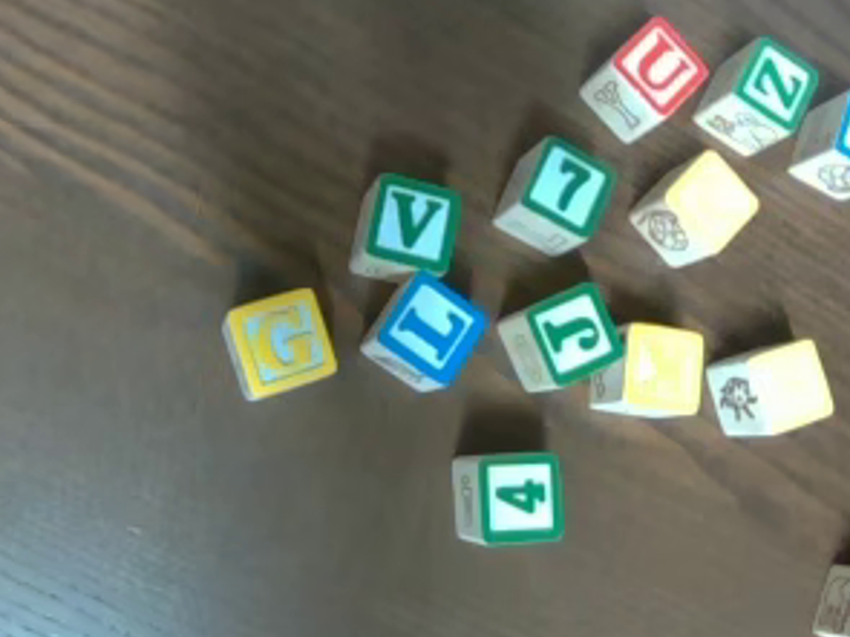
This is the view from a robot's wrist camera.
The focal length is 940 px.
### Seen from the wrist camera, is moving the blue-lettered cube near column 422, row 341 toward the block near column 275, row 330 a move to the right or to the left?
Left.

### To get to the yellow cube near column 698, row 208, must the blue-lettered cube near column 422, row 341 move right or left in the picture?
Right.

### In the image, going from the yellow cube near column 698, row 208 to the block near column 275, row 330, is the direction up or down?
Down.

